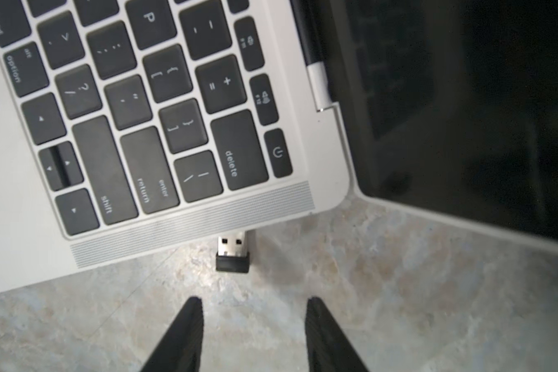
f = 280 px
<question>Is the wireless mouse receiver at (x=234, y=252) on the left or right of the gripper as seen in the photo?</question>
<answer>left</answer>
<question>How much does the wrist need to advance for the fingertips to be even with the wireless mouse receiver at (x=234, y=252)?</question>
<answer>0.027 m</answer>
